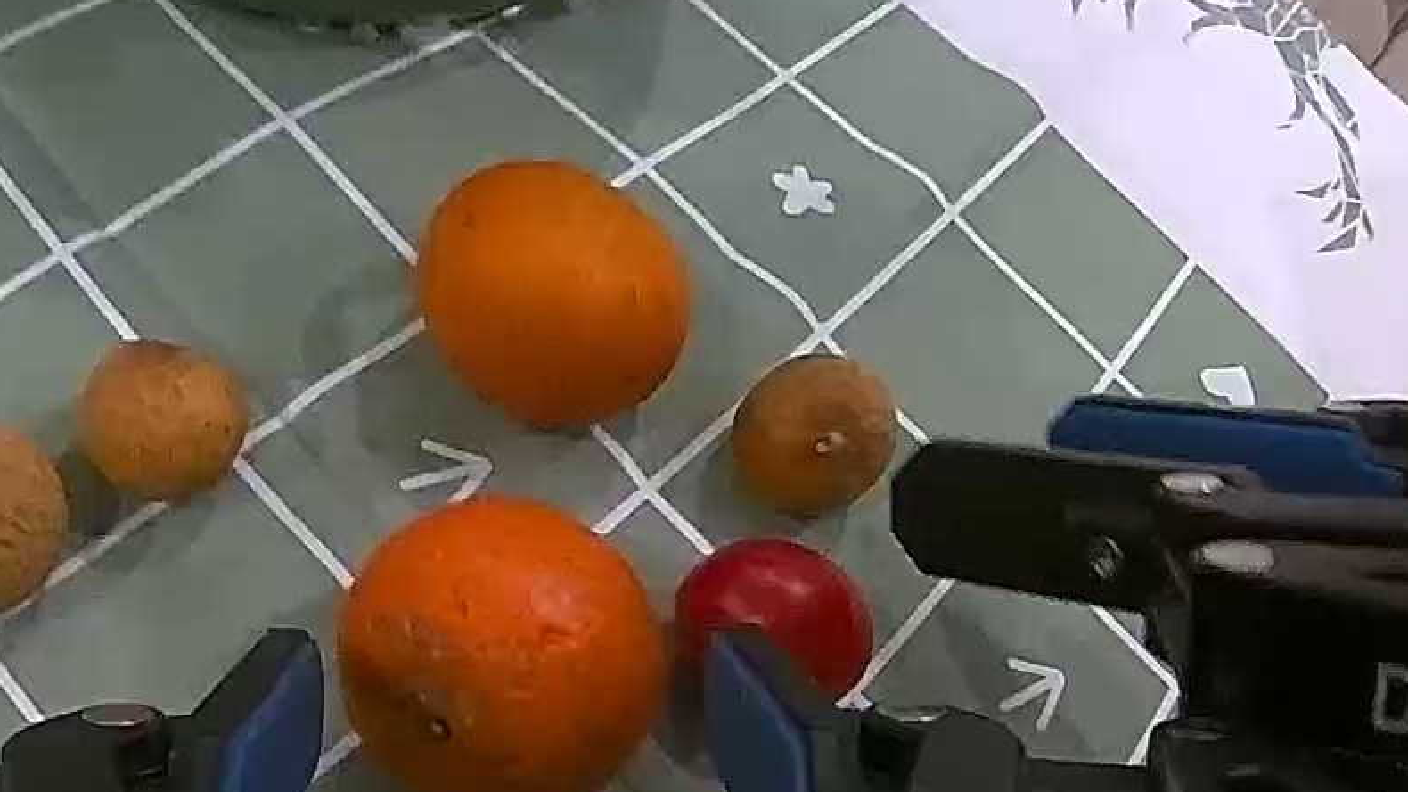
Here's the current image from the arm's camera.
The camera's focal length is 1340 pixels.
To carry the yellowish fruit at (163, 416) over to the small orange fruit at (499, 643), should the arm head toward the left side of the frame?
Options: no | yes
no

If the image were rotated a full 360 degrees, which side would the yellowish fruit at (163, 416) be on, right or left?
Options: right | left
left

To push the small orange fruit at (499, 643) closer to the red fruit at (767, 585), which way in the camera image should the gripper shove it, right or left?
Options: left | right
right

